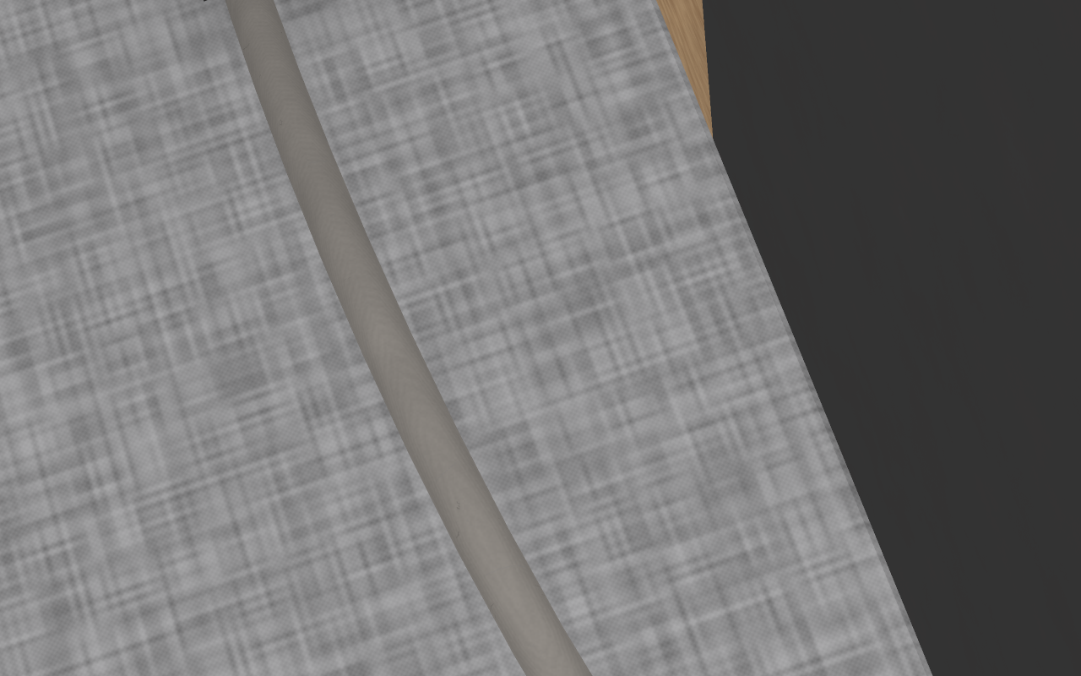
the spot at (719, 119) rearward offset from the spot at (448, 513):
35 inches.
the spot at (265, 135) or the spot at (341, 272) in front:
The spot at (341, 272).
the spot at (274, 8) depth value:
28 inches.
